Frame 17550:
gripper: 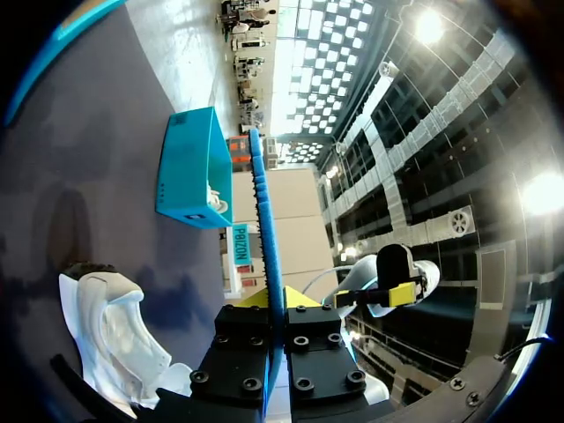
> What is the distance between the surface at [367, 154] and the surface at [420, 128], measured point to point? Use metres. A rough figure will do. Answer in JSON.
{"value_m": 2.9}
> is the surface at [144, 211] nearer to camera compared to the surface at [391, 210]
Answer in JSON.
{"value": true}
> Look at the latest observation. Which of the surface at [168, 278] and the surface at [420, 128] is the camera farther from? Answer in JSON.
{"value": "surface at [420, 128]"}
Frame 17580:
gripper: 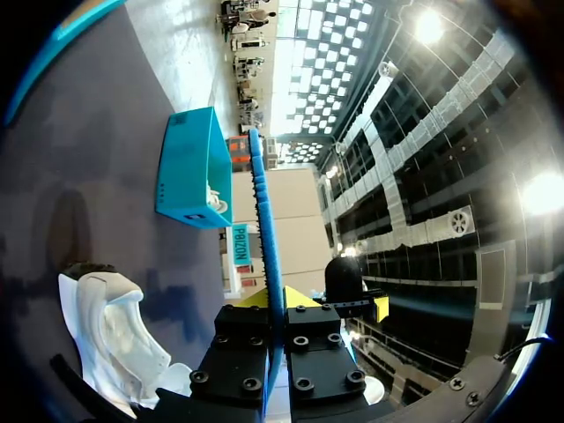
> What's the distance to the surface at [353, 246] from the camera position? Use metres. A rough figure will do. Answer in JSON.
{"value_m": 7.6}
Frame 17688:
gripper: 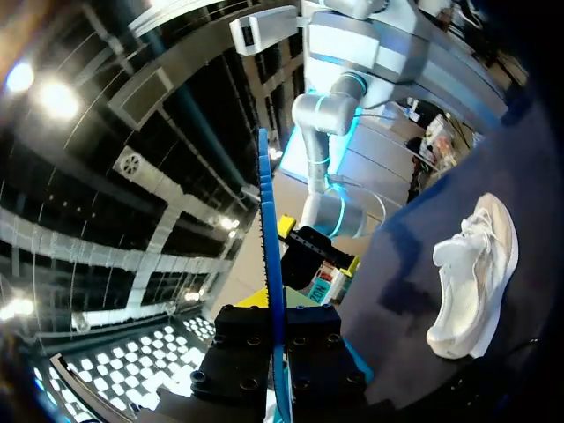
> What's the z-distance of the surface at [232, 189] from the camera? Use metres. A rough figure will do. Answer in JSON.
{"value_m": 7.3}
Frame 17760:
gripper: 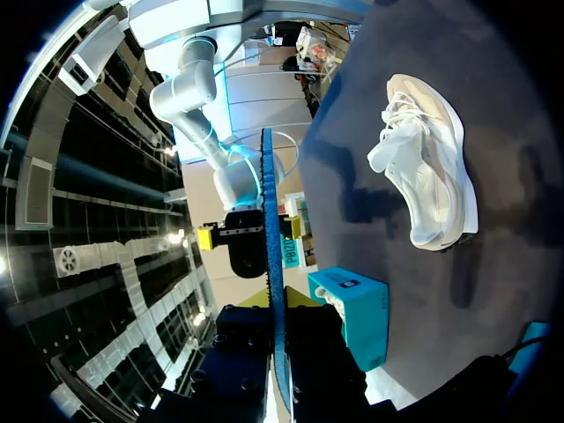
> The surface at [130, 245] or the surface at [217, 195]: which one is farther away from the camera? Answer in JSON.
{"value": "surface at [130, 245]"}
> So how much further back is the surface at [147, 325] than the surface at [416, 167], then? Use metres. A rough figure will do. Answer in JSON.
{"value_m": 3.7}
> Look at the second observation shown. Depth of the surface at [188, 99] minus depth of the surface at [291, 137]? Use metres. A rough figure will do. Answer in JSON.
{"value_m": -5.9}
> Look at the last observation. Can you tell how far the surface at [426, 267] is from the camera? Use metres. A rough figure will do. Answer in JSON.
{"value_m": 0.3}
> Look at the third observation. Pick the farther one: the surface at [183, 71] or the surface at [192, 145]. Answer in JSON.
{"value": "surface at [192, 145]"}
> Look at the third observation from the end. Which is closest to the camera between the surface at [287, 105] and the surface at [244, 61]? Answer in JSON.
{"value": "surface at [244, 61]"}
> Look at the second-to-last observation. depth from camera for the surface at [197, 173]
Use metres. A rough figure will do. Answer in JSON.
{"value_m": 5.6}
